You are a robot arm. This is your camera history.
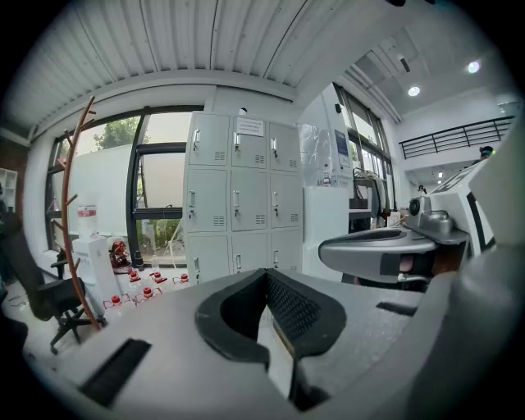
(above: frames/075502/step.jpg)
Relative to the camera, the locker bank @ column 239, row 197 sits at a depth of 83.4 cm.
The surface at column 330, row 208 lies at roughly 103.2 cm from the camera.
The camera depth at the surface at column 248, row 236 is 85.7 cm.
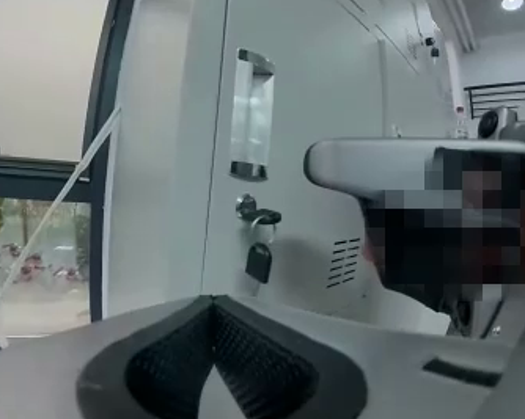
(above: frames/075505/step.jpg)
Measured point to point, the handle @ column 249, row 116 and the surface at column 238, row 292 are 14.7 cm apart.
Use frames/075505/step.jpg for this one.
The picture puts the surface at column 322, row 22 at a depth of 23.4 cm.
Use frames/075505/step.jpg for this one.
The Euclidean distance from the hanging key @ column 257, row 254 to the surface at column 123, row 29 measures 90.8 cm.
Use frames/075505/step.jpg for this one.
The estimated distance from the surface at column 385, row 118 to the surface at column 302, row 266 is 26.8 cm.
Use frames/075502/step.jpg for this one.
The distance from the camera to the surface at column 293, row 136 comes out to 97.7 cm.
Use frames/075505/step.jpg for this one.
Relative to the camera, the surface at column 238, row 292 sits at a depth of 20.0 cm.
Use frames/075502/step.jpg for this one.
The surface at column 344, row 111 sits 240.3 cm from the camera.
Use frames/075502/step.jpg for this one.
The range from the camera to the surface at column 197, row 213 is 74.7 cm.
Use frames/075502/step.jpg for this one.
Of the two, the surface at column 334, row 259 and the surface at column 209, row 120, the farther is the surface at column 209, row 120.
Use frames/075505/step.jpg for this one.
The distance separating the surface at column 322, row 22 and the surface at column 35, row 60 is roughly 96.4 cm.
